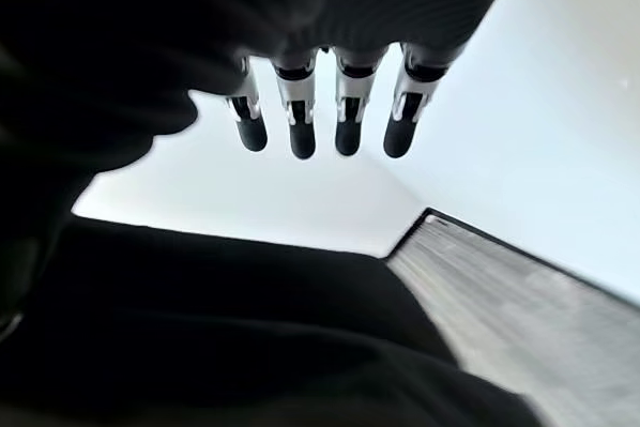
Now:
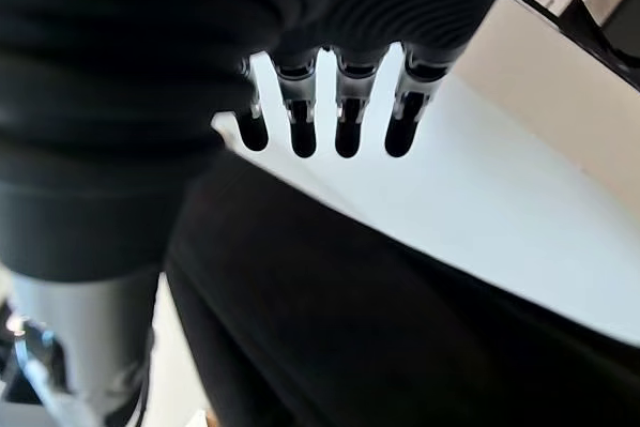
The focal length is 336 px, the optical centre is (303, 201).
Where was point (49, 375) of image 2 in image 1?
out of view
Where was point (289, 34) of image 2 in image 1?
on the gripper
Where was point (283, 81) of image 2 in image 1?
on the gripper
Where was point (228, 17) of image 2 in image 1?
on the gripper
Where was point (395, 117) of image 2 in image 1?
on the gripper
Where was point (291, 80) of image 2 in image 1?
on the gripper
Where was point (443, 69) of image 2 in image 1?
on the gripper
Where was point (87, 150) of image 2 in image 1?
on the gripper
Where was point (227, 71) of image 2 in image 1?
on the gripper
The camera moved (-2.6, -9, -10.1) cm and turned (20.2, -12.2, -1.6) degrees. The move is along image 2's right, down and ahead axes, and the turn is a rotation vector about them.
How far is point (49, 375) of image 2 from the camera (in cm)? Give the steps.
Same point in image 1: out of view, so can't triangulate
Depth by eye ~ 10.3 cm
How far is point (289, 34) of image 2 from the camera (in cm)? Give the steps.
Same point in image 1: it moves with the camera, so can't triangulate
Depth by eye ~ 9.3 cm
